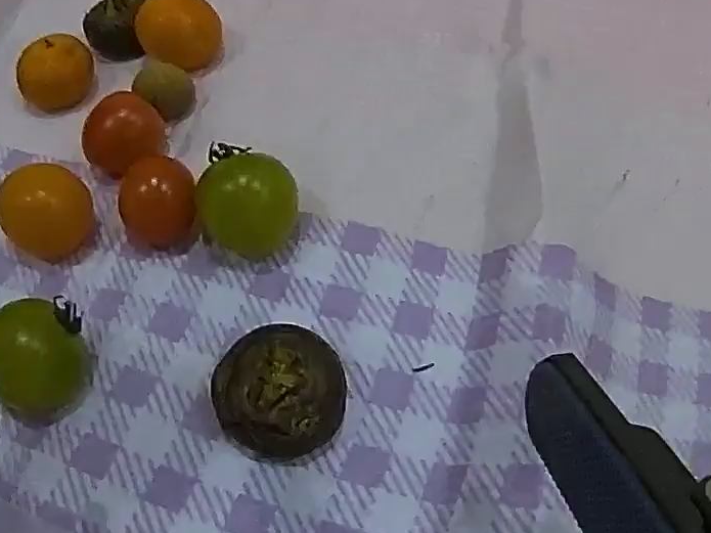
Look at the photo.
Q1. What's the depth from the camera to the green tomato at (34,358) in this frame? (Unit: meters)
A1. The distance from the camera to the green tomato at (34,358) is 0.172 m.

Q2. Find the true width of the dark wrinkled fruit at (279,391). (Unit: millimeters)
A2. The dark wrinkled fruit at (279,391) measures 40 mm across.

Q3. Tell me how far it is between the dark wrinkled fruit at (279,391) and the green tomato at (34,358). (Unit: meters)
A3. The estimated distance from the green tomato at (34,358) to the dark wrinkled fruit at (279,391) is 0.073 m.

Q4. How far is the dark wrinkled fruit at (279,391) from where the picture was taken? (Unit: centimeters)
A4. Relative to the camera, the dark wrinkled fruit at (279,391) sits at a depth of 16.7 cm.

